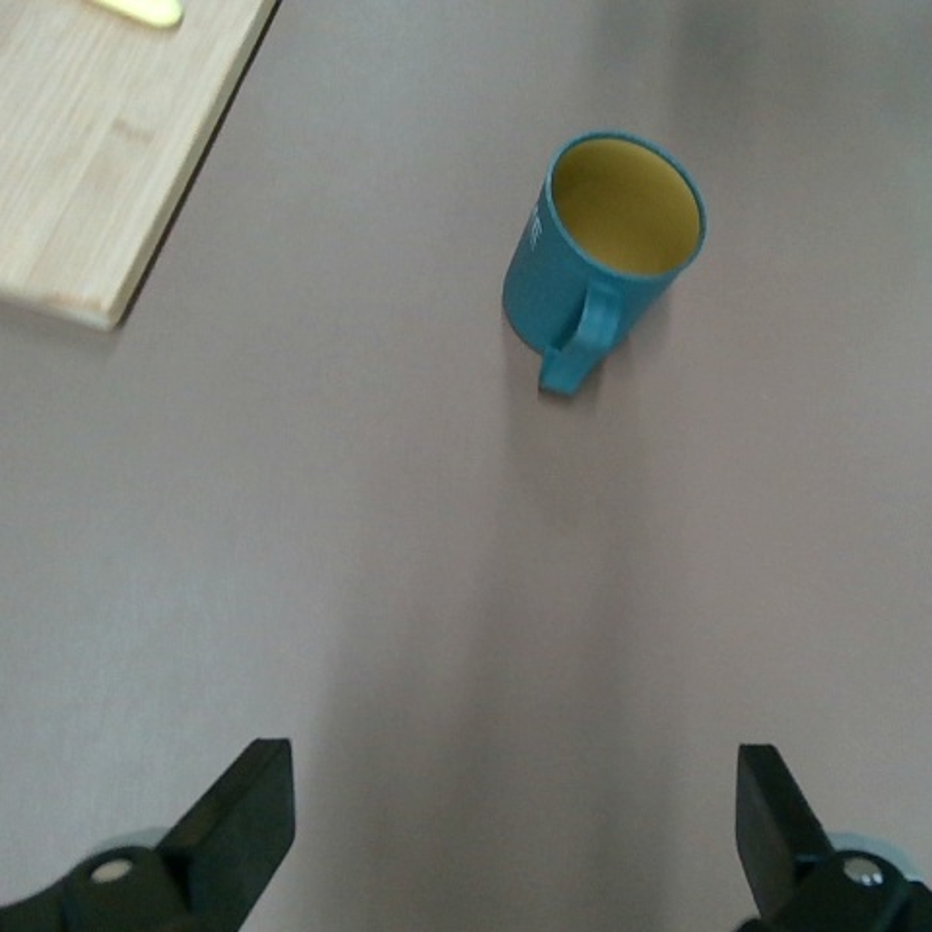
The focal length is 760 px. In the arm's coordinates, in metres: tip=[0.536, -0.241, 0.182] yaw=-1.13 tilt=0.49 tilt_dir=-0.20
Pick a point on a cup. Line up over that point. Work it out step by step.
Cup: at (618, 222)
Where the gripper would land: (418, 736)
Offset right in the image ≈ 0.089 m
Offset up in the image ≈ 0.254 m
Image right, in the arm's axes = (cos(yaw), sin(yaw)) = (cos(-1.13), sin(-1.13)) = (0.427, -0.904)
Image up, in the arm's axes = (-sin(yaw), cos(yaw)) = (0.904, 0.427)
Move = offset right × image right + offset up × image up = 0.089 × (0.427, -0.904) + 0.254 × (0.904, 0.427) = (0.268, 0.028) m
Target = tip + move = (0.536, -0.241) + (0.268, 0.028) = (0.804, -0.213) m
Length of the move = √(0.268² + 0.028²) = 0.269 m
Lined up before the move (within 0.02 m)? 0.269 ≥ 0.02, so no
